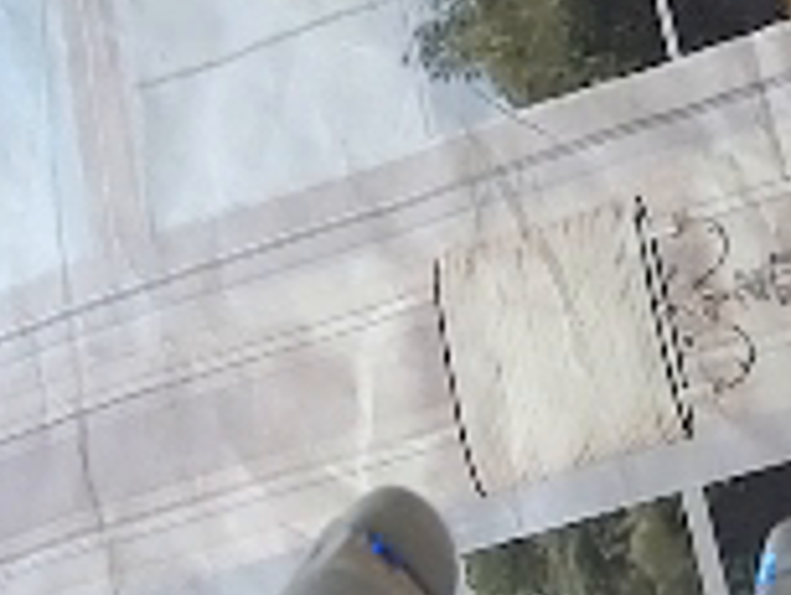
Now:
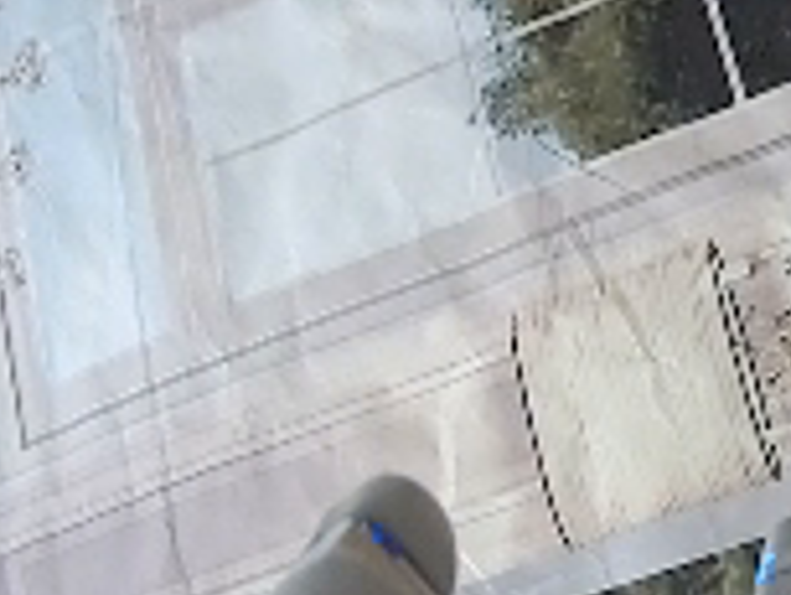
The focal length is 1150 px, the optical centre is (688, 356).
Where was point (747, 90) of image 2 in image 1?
[681, 47]
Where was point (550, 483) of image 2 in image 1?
[467, 431]
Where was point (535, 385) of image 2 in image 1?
[456, 331]
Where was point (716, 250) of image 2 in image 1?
[643, 206]
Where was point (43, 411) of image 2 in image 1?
out of view
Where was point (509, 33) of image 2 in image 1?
out of view
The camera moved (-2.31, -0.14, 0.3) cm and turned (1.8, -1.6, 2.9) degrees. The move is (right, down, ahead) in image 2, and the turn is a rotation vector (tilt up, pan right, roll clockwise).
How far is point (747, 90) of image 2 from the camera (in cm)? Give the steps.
In image 1: (681, 47)
Lens distortion: small, but non-square pixels can throw off triangulation
Estimated depth ≈ 56.8 cm
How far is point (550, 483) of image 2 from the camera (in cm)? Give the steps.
In image 1: (467, 431)
Lens distortion: small, but non-square pixels can throw off triangulation
Estimated depth ≈ 56.0 cm
